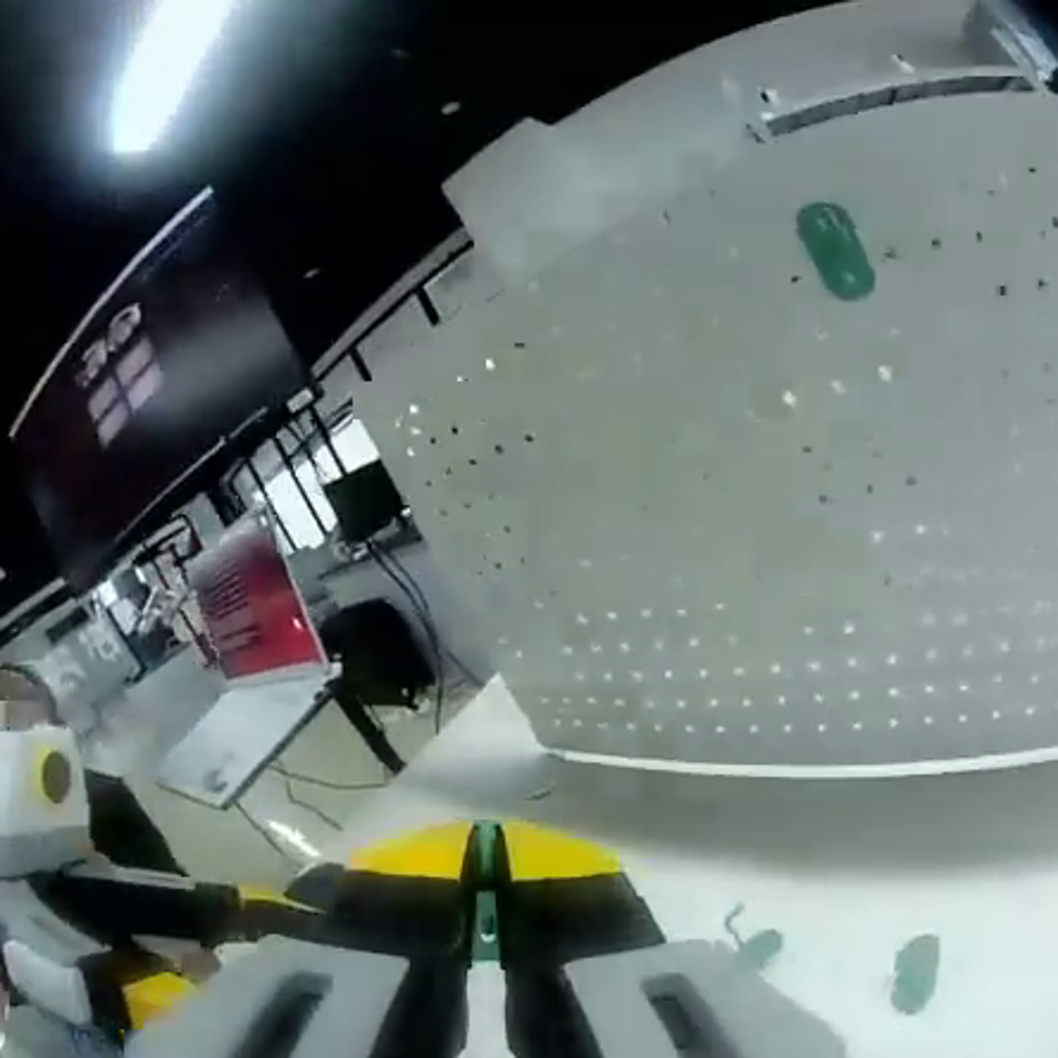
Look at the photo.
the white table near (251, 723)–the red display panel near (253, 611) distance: 170 millimeters
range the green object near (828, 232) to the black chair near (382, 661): 2630 millimeters
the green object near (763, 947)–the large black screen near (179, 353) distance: 788 millimeters
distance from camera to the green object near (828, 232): 136 millimeters
